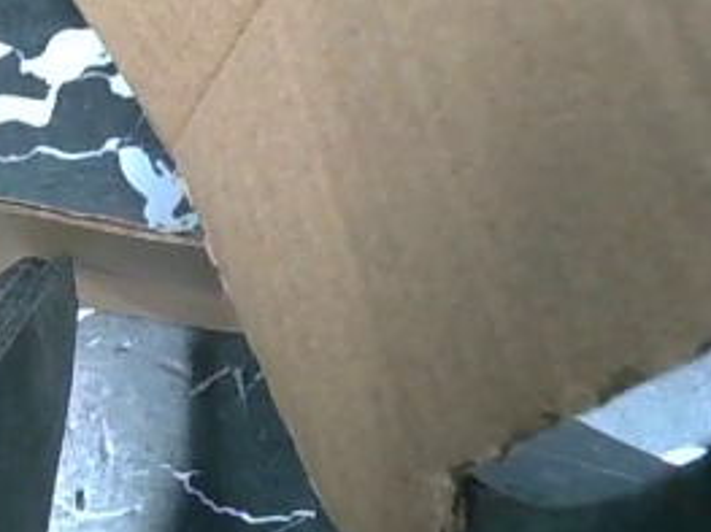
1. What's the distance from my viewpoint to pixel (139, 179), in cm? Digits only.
20.9
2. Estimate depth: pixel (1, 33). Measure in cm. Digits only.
21.3
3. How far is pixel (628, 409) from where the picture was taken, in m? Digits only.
0.204
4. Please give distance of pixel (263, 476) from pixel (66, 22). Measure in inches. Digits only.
3.9
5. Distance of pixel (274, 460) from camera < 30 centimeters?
yes
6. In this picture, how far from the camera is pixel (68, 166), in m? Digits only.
0.209
